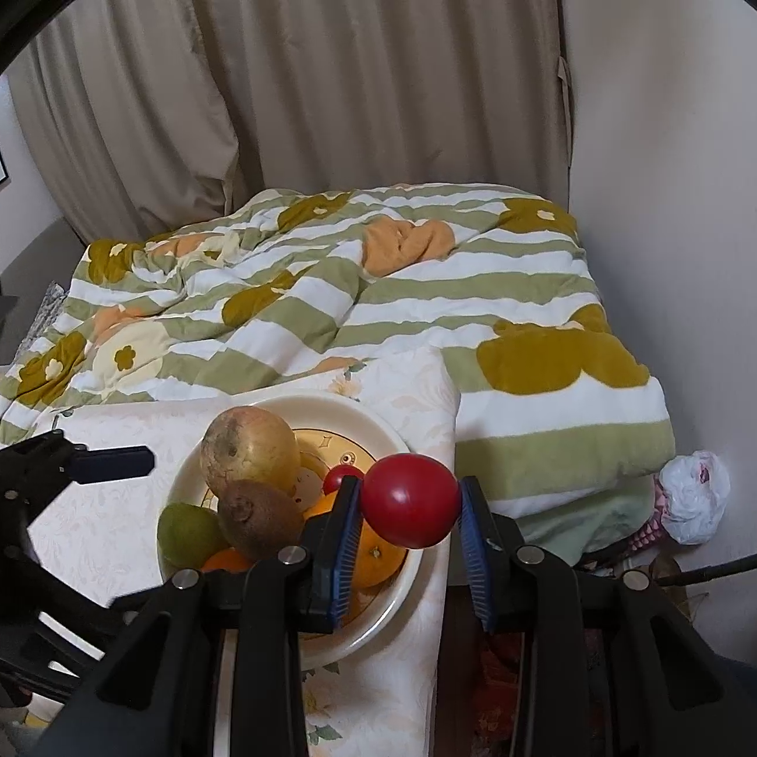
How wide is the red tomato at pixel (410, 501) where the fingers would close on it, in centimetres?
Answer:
Approx. 3.0 cm
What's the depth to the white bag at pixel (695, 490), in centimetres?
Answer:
Approx. 43.3 cm
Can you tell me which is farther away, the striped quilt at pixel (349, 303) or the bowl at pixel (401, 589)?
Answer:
The striped quilt
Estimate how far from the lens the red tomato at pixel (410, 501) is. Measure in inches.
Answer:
Approx. 3.9 in
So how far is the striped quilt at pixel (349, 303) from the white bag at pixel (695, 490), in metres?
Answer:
Approx. 0.721 m
